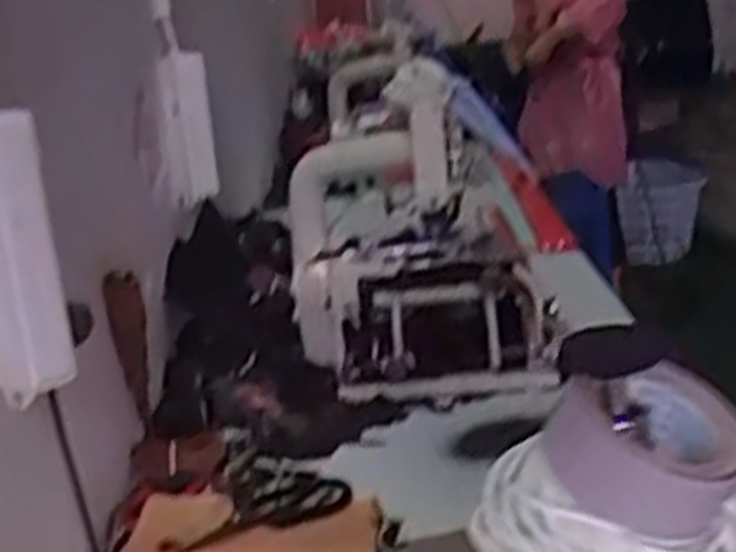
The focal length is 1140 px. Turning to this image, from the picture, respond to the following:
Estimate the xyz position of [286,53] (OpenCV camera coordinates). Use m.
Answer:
(-0.207, -0.566, 2.900)

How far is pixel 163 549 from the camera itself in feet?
2.925

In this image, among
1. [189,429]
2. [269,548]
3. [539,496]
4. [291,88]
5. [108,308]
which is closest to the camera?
[539,496]

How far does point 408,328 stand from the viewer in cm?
119.8

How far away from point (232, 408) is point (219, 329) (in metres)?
0.201

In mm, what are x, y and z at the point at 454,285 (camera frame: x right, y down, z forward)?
(93, 10, 1214)

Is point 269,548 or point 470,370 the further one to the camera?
point 470,370

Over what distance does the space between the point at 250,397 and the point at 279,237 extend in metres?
0.500

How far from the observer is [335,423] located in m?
1.166

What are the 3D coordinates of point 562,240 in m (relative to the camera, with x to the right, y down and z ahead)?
(0.302, -0.055, 1.771)

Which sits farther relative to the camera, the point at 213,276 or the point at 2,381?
the point at 213,276

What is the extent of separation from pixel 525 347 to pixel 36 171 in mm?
630

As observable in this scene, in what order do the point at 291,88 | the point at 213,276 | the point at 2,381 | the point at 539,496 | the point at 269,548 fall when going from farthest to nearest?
the point at 291,88 → the point at 213,276 → the point at 269,548 → the point at 2,381 → the point at 539,496

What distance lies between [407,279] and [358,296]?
5.6cm

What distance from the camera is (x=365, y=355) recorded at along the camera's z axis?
1192 millimetres

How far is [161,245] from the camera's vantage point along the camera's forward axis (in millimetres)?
1269

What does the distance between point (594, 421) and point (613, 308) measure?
4.698ft

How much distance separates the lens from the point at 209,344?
1305 millimetres

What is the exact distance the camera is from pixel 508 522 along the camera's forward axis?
0.928 feet

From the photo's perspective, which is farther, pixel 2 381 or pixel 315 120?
pixel 315 120

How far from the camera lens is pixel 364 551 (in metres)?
0.887

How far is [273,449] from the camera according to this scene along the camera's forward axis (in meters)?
1.097

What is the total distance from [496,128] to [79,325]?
6.149 ft
